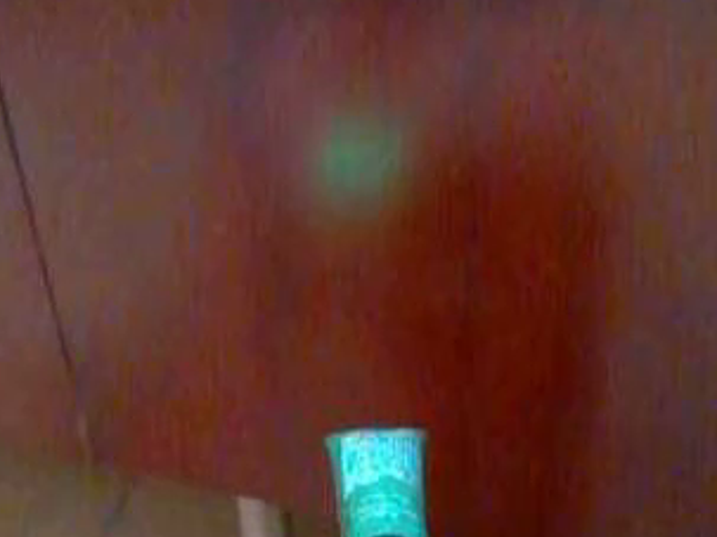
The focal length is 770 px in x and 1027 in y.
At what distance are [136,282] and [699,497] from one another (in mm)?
392

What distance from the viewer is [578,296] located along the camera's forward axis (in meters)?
0.453

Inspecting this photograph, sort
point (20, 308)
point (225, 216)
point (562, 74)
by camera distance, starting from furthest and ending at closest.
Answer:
point (20, 308), point (225, 216), point (562, 74)

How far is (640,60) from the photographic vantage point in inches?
15.66

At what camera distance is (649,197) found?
0.421 m

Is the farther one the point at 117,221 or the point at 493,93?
the point at 117,221

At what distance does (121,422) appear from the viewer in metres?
0.605

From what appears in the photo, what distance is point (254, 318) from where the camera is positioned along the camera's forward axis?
528 mm

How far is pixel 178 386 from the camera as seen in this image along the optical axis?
0.571 metres

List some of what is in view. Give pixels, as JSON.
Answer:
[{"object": "dark-green tube", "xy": [377, 497]}]

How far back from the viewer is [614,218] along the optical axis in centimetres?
43.0

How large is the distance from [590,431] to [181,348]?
0.941 ft

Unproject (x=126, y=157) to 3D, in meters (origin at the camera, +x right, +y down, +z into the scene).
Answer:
(-0.152, -0.054, 0.508)

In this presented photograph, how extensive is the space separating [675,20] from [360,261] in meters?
0.204

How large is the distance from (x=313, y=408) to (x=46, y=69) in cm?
24.4

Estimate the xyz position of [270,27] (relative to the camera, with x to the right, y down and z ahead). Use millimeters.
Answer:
(-50, -102, 446)

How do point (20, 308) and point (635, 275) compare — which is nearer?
point (635, 275)

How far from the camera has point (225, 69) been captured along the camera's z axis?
1.522ft
